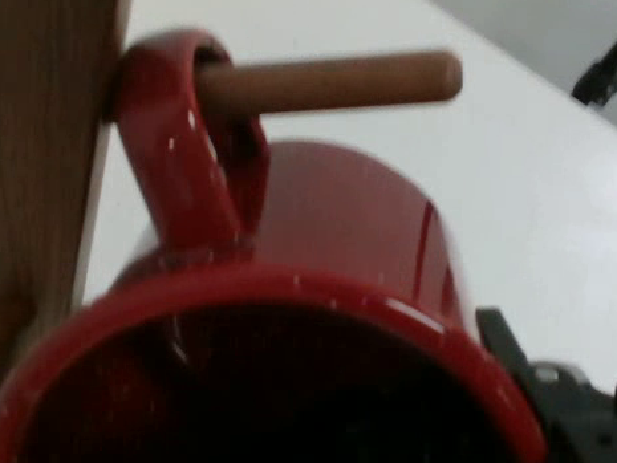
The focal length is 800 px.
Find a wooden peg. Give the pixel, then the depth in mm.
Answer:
[336, 78], 130 mm

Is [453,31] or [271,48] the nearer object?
[271,48]

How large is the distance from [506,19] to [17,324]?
0.91 meters

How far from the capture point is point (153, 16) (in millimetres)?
498

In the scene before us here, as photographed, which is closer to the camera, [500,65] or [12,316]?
[12,316]

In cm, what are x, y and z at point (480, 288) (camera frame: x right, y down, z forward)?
(10.2, 3.4, 47.2)

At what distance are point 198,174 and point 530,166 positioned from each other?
0.44 metres

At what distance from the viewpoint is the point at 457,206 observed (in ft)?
1.64

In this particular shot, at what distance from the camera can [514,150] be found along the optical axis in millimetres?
540

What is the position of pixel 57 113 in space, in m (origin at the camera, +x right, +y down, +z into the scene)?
(-0.046, -0.022, 0.152)

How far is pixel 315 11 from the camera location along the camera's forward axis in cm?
54.7

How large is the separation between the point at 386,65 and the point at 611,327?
40.7 cm

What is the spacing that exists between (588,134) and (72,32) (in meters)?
0.49

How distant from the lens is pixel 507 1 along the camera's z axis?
98.8 centimetres

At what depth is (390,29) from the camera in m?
0.56

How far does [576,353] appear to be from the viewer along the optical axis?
468mm

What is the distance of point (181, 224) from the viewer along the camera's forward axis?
0.13 meters

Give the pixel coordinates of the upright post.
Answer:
(37, 118)

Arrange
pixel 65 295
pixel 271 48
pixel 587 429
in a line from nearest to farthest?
1. pixel 587 429
2. pixel 65 295
3. pixel 271 48
